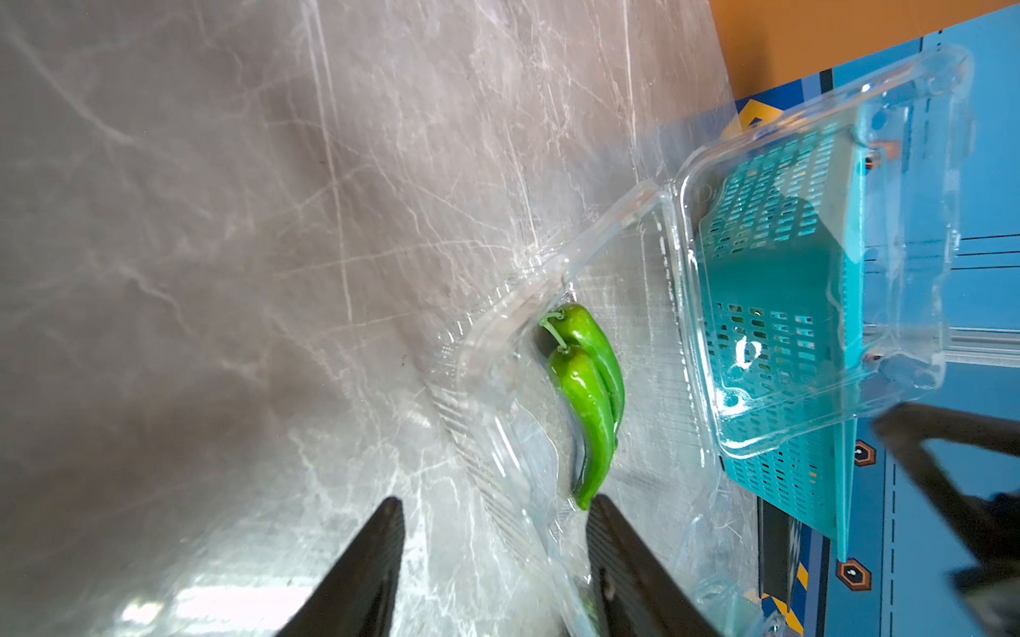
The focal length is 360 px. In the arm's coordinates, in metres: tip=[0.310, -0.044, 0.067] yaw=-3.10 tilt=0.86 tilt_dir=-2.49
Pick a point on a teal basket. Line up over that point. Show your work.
Teal basket: pixel (781, 248)
Going straight down, the gripper lands at: (399, 454)
Offset right in the picture: about 0.233 m
Offset up in the picture: about 0.088 m
Picture right, in the arm's axes = (cos(yaw), sin(yaw)) = (cos(-3.10), sin(-3.10)) = (-0.999, -0.042)
Picture up, in the arm's axes = (-sin(yaw), cos(yaw)) = (0.042, -0.999)
Move = offset right * picture right + offset up * picture up = 0.233 * (-0.999, -0.042) + 0.088 * (0.042, -0.999) = (-0.229, -0.098) m
Goal = tip + move = (0.310, -0.044) + (-0.229, -0.098) = (0.081, -0.142) m
Length of the move = sqrt((-0.229)^2 + (-0.098)^2) = 0.249 m
Already lined up (within 0.02 m)? 0.249 >= 0.02, so no
